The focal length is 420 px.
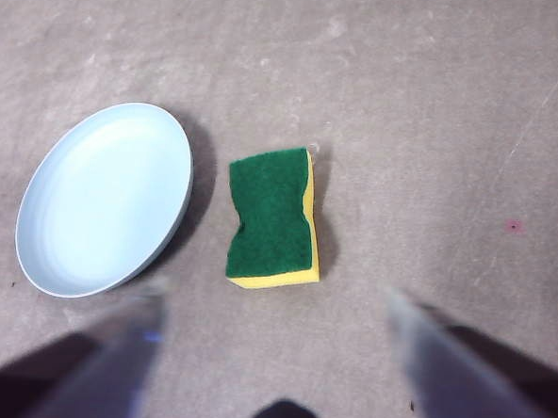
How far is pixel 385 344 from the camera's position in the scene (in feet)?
0.923

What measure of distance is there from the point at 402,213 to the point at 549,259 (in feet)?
0.307

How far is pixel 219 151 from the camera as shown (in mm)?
399

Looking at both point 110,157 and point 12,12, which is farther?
point 12,12

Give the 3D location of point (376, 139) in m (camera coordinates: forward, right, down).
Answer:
(0.341, 0.078, -0.056)

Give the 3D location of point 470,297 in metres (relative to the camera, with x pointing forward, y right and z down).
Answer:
(0.273, 0.122, 0.057)

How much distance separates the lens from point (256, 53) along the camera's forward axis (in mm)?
430

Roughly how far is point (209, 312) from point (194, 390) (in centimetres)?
5.7

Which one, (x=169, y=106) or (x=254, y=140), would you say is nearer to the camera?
(x=254, y=140)

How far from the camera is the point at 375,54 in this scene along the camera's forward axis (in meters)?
0.375

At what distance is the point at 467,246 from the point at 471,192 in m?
0.039

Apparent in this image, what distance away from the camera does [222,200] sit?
37.6 cm

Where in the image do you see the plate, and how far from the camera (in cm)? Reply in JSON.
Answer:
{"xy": [106, 199], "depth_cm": 42.0}

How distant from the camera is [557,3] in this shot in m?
0.329

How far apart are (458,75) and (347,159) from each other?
10.8 cm

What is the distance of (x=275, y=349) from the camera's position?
306 millimetres

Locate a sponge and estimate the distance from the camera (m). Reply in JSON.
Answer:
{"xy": [273, 217], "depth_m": 0.311}

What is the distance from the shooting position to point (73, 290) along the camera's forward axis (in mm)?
370

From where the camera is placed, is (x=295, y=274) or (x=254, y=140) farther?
(x=254, y=140)
